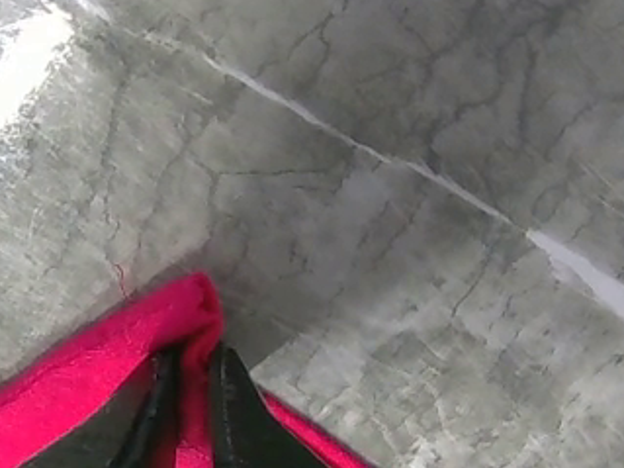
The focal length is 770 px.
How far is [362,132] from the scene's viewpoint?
0.418 feet

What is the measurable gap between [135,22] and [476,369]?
0.09 meters

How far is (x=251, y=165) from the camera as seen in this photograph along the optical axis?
12.9 cm

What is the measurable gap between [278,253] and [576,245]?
2.02 inches

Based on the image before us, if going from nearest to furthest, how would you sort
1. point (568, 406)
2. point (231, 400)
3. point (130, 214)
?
point (231, 400) → point (130, 214) → point (568, 406)

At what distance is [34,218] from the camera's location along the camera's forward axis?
0.434 ft

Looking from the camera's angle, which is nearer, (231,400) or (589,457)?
(231,400)

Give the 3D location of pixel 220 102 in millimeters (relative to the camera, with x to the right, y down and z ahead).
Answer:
(-15, -21, 124)

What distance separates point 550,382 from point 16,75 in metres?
0.11

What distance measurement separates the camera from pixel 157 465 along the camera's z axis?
0.388ft

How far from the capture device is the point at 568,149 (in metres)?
0.13

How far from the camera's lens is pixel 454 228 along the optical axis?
13.6 centimetres

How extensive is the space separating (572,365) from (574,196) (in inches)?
1.42

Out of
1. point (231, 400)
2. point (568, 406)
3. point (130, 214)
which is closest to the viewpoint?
point (231, 400)

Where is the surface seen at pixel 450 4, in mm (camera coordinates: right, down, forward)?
(20, -34, 118)

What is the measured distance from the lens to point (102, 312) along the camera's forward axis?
142mm

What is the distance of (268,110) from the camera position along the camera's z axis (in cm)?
12.5

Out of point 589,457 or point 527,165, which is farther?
point 589,457

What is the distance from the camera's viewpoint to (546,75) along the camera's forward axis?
0.407 ft

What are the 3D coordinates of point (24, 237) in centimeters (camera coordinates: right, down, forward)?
(-5.2, 0.1, 13.4)

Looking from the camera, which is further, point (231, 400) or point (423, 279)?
point (423, 279)

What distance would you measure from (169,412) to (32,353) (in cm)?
3.4
